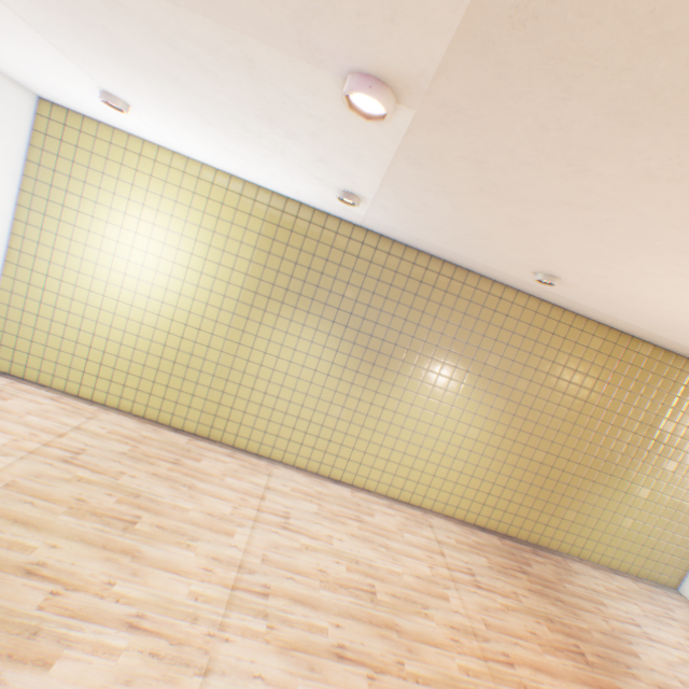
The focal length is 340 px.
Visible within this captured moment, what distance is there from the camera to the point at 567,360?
20.4 feet

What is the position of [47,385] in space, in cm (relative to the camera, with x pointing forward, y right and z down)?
(596, -513, 72)

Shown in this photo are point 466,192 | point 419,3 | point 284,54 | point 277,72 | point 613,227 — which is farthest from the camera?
point 466,192

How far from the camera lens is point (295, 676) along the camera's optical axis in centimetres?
310

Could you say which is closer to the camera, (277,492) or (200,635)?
(200,635)

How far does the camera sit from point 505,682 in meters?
3.80

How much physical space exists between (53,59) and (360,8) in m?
3.69

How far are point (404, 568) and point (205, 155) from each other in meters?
6.48

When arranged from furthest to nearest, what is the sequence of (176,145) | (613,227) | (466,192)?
(176,145), (466,192), (613,227)

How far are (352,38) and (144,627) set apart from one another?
14.8 feet

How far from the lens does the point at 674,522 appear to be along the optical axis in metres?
6.91

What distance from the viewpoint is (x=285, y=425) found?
20.5 feet

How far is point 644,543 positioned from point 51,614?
9.61 meters

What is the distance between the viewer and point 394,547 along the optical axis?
5.25 metres

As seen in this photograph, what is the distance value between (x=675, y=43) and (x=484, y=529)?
7.47 m

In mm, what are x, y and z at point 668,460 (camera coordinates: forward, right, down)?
(6652, 6247, 2235)

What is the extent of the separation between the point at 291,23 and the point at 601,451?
7.98 meters

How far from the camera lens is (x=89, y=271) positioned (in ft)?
18.5

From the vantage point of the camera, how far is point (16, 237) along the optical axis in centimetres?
550

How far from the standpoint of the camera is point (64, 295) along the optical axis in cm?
569

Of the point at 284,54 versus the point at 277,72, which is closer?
the point at 284,54

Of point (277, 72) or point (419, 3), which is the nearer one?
point (419, 3)

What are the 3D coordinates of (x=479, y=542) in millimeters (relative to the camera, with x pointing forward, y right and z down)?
(6223, 2440, 3568)
